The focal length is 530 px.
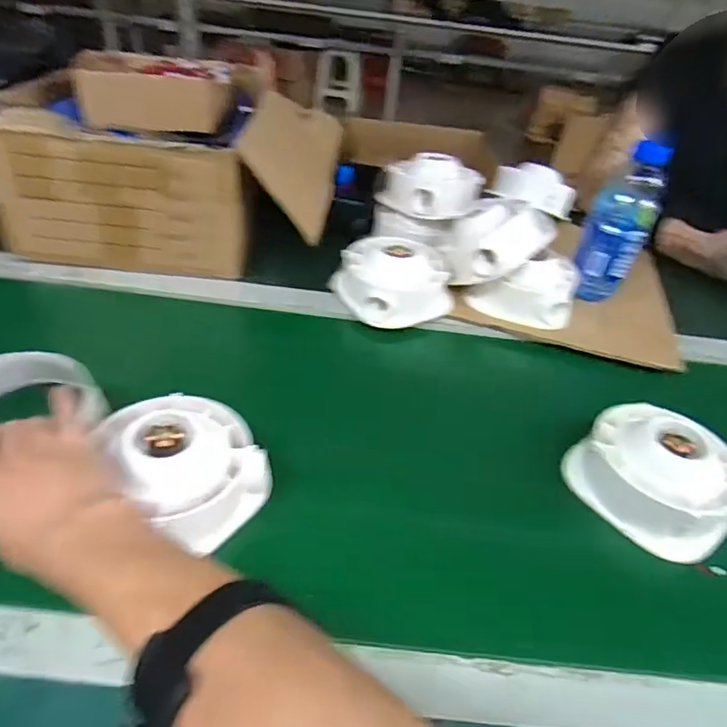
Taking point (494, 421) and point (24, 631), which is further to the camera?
point (494, 421)

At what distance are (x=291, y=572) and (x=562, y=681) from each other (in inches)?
18.06

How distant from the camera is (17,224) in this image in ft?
2.08

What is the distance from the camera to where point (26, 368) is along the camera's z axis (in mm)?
451

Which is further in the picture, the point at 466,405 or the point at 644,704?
the point at 466,405

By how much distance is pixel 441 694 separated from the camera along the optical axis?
34.9 cm

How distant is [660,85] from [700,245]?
576 millimetres

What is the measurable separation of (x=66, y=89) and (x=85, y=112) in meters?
0.03

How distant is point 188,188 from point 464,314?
370 mm

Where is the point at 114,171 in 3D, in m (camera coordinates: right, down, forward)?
(-0.283, -0.218, 0.605)

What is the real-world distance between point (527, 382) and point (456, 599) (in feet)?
1.04

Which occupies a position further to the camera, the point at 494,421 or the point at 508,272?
the point at 494,421

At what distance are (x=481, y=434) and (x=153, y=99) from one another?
63.6 cm

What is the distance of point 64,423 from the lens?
1.270 feet

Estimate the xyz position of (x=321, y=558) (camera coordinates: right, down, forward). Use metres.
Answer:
(-0.060, 0.276, 0.753)

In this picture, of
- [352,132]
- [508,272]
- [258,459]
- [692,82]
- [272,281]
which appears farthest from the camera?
[352,132]

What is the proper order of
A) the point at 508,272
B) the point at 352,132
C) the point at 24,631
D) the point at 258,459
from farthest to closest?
1. the point at 352,132
2. the point at 508,272
3. the point at 258,459
4. the point at 24,631

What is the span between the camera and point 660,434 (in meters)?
0.49

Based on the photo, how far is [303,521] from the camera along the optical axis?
0.76 metres

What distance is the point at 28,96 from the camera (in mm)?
670

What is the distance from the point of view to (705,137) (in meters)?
1.30

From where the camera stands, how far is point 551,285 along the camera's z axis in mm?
685

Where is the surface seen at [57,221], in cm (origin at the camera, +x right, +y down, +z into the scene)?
(-36.9, -17.1, 64.2)
